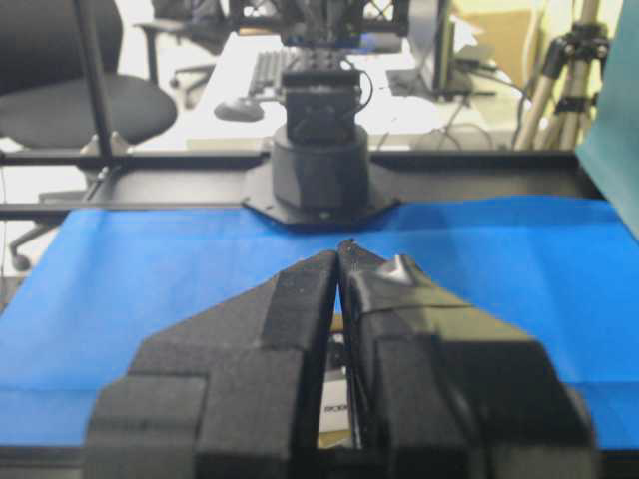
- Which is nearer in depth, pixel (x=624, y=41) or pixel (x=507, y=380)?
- Pixel (x=507, y=380).
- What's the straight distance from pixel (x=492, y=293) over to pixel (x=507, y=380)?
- About 0.614 m.
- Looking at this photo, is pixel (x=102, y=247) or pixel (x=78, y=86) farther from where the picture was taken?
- Pixel (x=78, y=86).
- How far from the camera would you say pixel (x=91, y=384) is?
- About 0.560 m.
